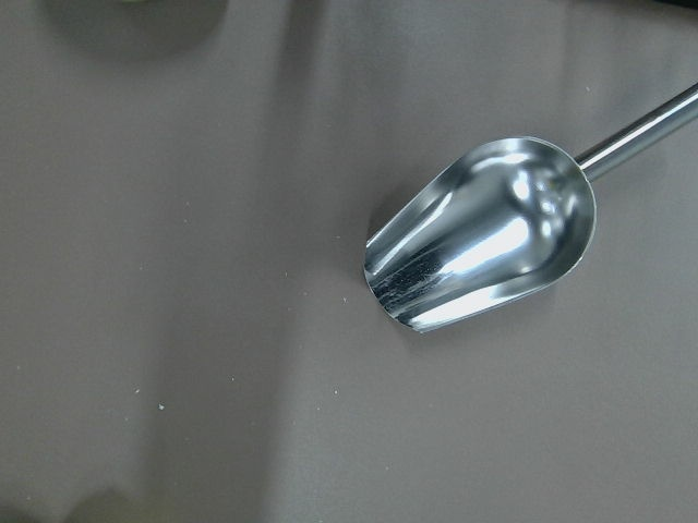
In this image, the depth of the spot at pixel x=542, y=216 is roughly 326 millimeters.
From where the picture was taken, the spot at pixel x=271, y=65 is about 351 millimeters away.
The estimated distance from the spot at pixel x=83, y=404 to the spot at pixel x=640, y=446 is 382 millimeters.
